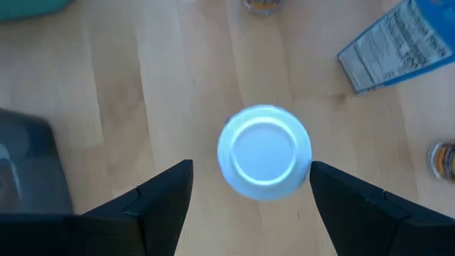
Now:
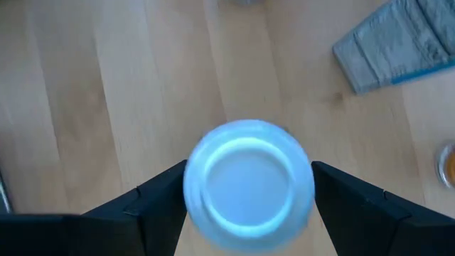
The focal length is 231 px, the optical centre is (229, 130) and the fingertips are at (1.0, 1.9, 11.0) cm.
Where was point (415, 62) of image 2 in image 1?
[400, 69]
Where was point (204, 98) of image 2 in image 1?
[225, 93]
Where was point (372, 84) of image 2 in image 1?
[370, 87]
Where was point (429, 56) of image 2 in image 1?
[408, 65]
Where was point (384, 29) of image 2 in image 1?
[376, 40]
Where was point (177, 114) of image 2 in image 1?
[202, 107]
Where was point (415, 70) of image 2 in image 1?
[400, 75]
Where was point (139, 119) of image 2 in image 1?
[171, 111]
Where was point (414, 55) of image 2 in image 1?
[399, 63]
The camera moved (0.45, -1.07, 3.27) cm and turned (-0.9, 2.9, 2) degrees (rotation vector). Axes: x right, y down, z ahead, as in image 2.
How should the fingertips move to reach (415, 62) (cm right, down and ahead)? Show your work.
Match in image 1: (400, 69)
Lens distortion: small
Without the rotation = (400, 69) rotated by (0.9, -2.9, -2) degrees = (381, 62)
Parallax in x = 381 - 415 = -34 px
Pixels from centre = 381 - 229 = 152 px
Depth = (focal length * move right - pixels from centre * move ahead) / parallax = (231 * 0.45 - 152 * 3.27) / (-34) = (103.95 - 497.04) / (-34) = -393.09 / (-34) = 11.6 cm
Right of the camera ~ 9.5 cm
Down from the camera ~ -3.4 cm
From the fingertips = (right, down, depth) - fingertips = (9.5, -3.4, 11.6) - (1.0, 1.9, 11.0) = (8.5, -5.3, 0.6) cm
Would the fingertips close on that exact spot? no
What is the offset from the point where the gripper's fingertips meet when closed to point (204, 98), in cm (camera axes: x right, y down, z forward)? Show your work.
Match in image 1: (225, 93)
Lens distortion: small
Without the rotation = (225, 93) rotated by (0.9, -2.9, -2) degrees = (212, 90)
Parallax in x = 212 - 204 = 8 px, too small to triangulate
Estimated depth ~ 18.5 cm
Right of the camera = (x - centre x) * depth / focal length = (204 - 229) * 18.5 / 231 = -2.0 cm
Down from the camera = (y - centre y) * depth / focal length = (98 - 130) * 18.5 / 231 = -2.6 cm
From the fingertips = (right, down, depth) - fingertips = (-2.0, -2.6, 18.5) - (1.0, 1.9, 11.0) = (-3.0, -4.5, 7.5) cm
Would the fingertips close on that exact spot? no
